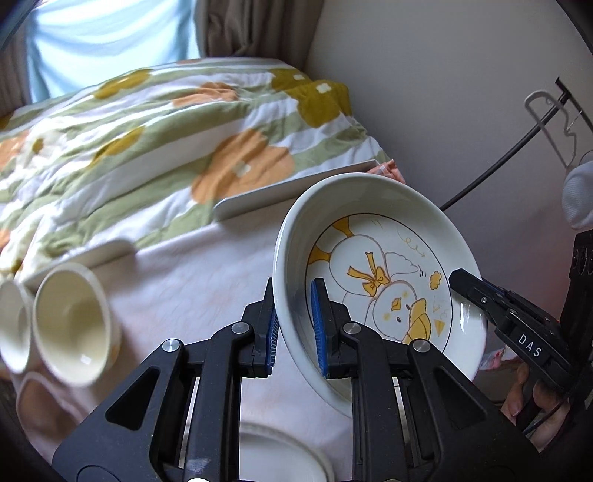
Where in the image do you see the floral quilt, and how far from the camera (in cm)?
(148, 141), 41.8 cm

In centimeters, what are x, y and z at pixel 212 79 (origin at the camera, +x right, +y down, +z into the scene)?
(-30.9, -54.4, 67.3)

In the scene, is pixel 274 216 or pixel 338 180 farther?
pixel 274 216

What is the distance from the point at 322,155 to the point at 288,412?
0.596 meters

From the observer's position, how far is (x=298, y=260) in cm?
12.4

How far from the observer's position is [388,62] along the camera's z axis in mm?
656

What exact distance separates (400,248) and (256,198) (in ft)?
0.564

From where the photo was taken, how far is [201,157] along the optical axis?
52.7 cm

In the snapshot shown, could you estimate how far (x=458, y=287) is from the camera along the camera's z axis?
0.480 ft

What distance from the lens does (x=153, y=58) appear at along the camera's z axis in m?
0.763

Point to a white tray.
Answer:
[297, 193]

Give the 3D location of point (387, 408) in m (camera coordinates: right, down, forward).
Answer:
(0.024, 0.047, 0.041)

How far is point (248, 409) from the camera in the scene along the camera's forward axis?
170 millimetres

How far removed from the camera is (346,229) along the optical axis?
153mm

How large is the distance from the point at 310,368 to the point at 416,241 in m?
0.135

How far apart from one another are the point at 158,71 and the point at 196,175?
59.4 centimetres

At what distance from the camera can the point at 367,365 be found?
0.058 meters

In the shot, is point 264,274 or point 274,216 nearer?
point 264,274

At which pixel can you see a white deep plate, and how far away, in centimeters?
[374,237], 15.8 centimeters

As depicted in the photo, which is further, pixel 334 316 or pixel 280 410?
pixel 280 410
